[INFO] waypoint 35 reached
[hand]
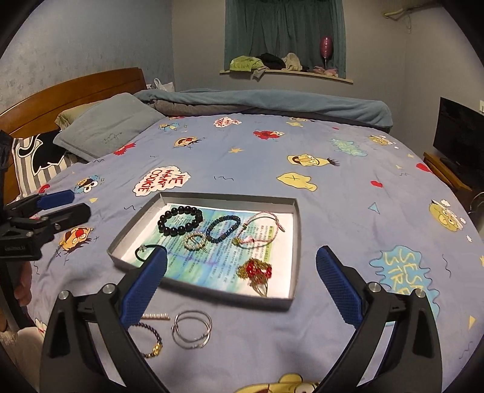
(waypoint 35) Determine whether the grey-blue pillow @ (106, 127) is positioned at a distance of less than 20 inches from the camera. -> no
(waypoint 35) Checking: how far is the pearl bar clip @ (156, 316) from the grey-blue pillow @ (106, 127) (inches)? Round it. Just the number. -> 40
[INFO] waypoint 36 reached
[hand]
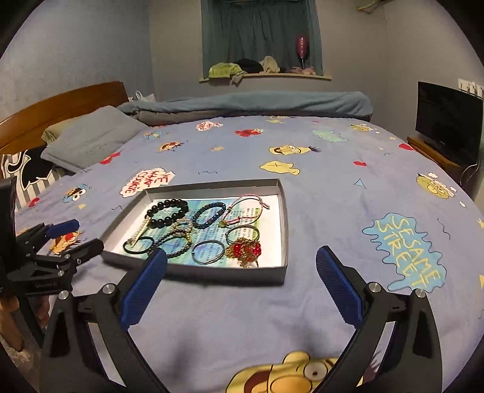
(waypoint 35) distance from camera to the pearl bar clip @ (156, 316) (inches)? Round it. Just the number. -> 7
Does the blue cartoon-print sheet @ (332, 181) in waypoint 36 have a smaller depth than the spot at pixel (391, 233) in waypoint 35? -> no
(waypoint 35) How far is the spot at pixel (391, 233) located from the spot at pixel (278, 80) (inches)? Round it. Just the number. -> 86
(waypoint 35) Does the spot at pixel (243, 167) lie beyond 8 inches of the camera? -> yes
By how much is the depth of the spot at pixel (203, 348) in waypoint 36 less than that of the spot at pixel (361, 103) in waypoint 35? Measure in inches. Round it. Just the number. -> 29
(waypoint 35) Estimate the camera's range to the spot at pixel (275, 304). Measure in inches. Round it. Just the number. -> 7
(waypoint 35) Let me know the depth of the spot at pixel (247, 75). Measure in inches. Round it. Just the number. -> 75
